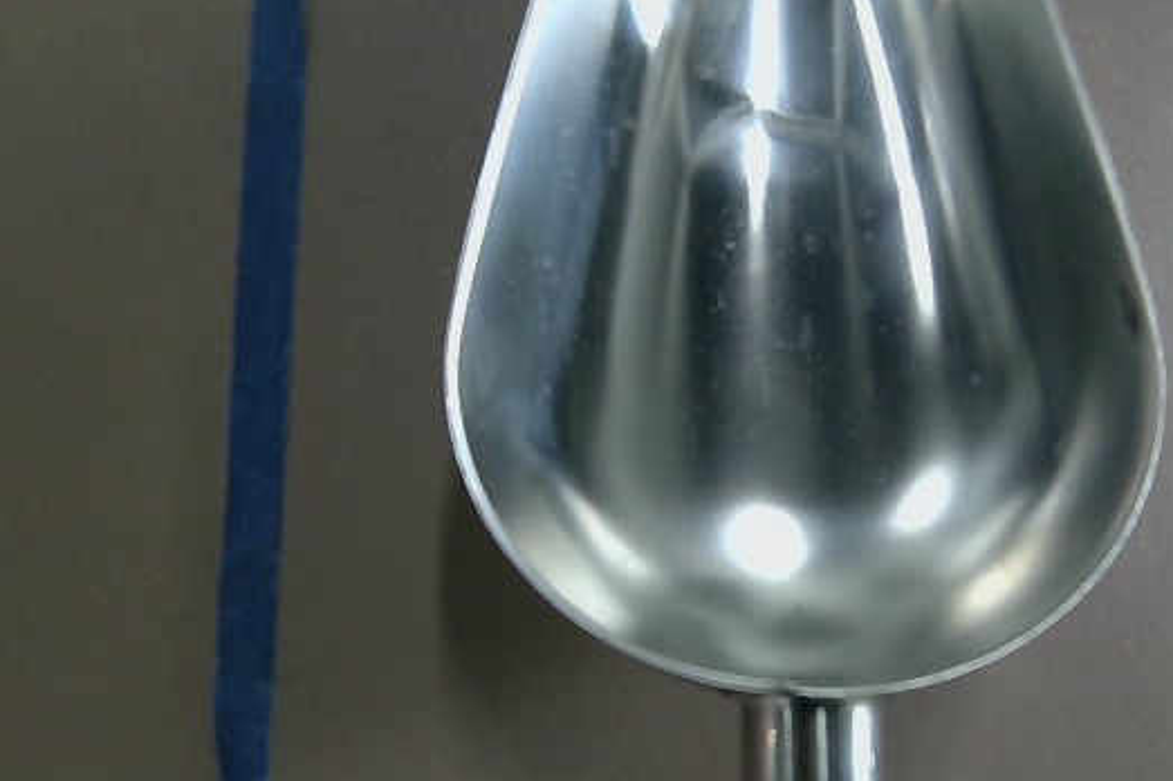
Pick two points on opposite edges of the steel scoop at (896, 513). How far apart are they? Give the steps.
True size ≈ 9.2 cm
Edges: (483, 513), (1135, 513)
Apparent size = 1135 - 483 = 652 px
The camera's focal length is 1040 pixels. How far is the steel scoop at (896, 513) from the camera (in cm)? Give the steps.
Distance = focal length · true size / apparent size = 1040 · 9.2 / 652 = 14.7 cm
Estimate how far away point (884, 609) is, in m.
0.142
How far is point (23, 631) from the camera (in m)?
0.173
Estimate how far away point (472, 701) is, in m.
0.181
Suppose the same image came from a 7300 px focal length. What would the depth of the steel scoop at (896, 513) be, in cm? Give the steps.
Distance = focal length · true size / apparent size = 7300 · 9.2 / 652 = 103.0 cm
